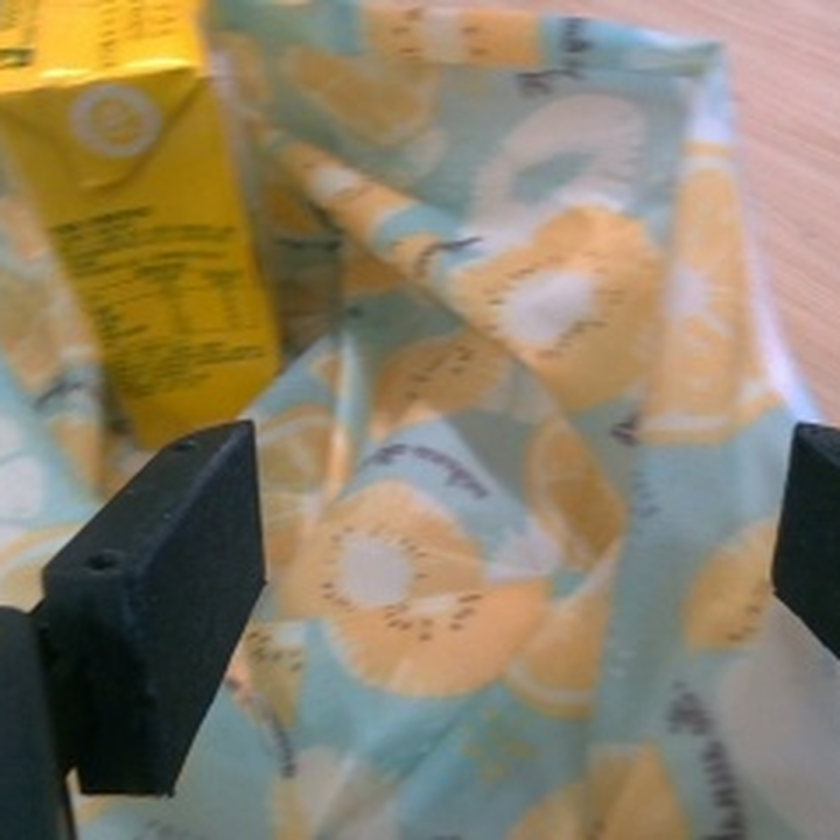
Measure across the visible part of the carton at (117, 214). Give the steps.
Real size ≈ 4.3 cm
Endpoints: (48, 231), (239, 186)
Size in the image = √((239 - 48)² + (231 - 186)²) = 196 px
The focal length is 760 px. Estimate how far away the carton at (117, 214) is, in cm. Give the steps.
Depth = focal length × real size / size in the image = 760 × 4.3 / 196 = 16.7 cm
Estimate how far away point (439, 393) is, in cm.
20.8
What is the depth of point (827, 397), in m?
0.234
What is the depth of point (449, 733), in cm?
15.7
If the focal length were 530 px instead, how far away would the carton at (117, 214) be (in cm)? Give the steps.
Depth = focal length × real size / size in the image = 530 × 4.3 / 196 = 11.6 cm
